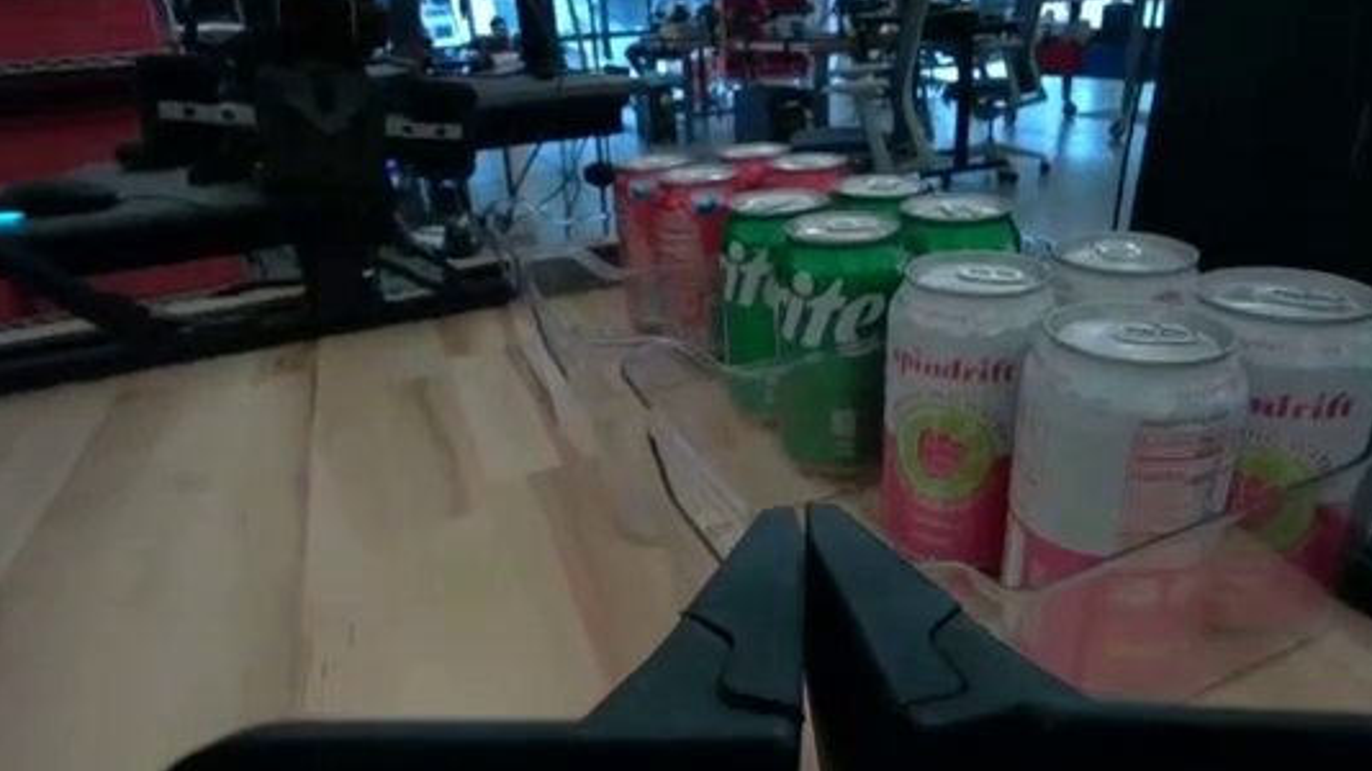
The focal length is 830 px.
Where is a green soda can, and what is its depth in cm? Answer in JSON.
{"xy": [761, 206], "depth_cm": 46.0}
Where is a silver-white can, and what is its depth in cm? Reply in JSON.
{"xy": [1134, 394], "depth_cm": 24.1}
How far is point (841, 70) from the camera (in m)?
3.453
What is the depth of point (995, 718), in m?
0.055
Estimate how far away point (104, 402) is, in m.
0.594
